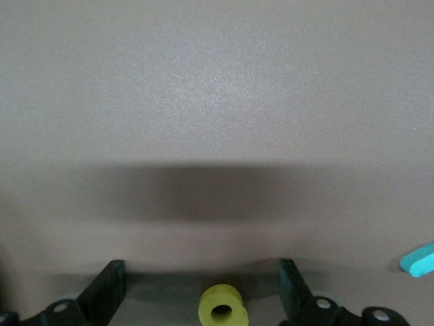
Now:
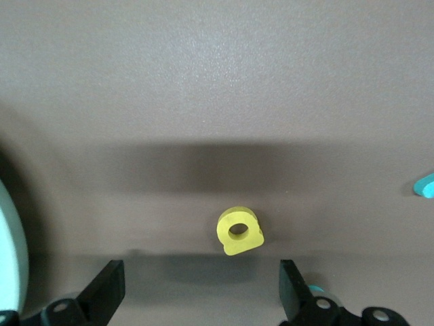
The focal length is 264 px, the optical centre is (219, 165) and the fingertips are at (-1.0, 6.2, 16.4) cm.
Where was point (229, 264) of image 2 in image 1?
out of view
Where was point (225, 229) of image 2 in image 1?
[207, 312]
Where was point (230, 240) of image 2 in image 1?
[212, 323]
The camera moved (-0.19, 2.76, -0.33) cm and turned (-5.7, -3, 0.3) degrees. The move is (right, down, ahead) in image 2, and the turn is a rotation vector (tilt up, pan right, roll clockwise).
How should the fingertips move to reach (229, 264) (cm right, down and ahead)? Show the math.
In image 1: out of view, so can't triangulate
Depth ≈ 16.3 cm
Right of the camera = (x - centre x) * depth / focal length = (229 - 219) * 16.3 / 264 = 0.6 cm
Down from the camera = (y - centre y) * depth / focal length = (264 - 165) * 16.3 / 264 = 6.1 cm
Offset = (right, down, depth) - fingertips = (0.6, 6.1, 16.3) - (-1.0, 6.2, 16.4) = (1.6, -0.1, -0.1) cm
Between the fingers? yes
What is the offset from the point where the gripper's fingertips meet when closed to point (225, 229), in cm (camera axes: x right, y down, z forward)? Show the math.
In image 1: (207, 312)
Lens distortion: small
Corrected for the turn = (207, 312) rotated by (5.7, 3, -0.3) degrees = (222, 279)
Shift in y = 279 - 229 = 50 px
Pixels from centre = 279 - 165 = 114 px
Depth = (focal length * move down - pixels from centre * move ahead) / shift = (264 * 2.76 - 114 * (-0.33)) / 50 = (728.64 - (-37.62)) / 50 = 766.26 / 50 = 15.3 cm
Right of the camera = (x - centre x) * depth / focal length = (225 - 219) * 15.3 / 264 = 0.3 cm
Down from the camera = (y - centre y) * depth / focal length = (229 - 165) * 15.3 / 264 = 3.7 cm
Offset = (right, down, depth) - fingertips = (0.3, 3.7, 15.3) - (-1.0, 6.2, 16.4) = (1.3, -2.5, -1.1) cm
Between the fingers? no
